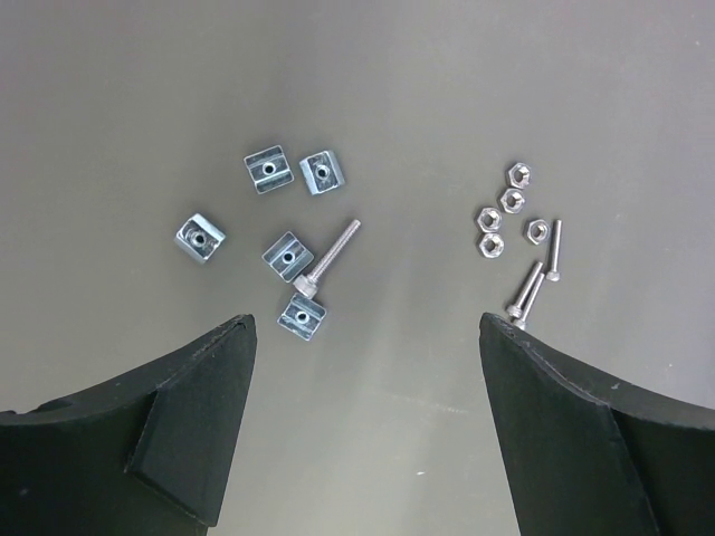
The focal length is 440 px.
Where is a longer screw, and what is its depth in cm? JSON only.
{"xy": [306, 284], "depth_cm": 22.5}
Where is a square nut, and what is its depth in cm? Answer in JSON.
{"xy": [199, 239], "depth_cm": 22.1}
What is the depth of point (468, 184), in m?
0.242
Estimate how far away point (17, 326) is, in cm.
21.3
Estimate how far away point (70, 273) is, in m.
0.215
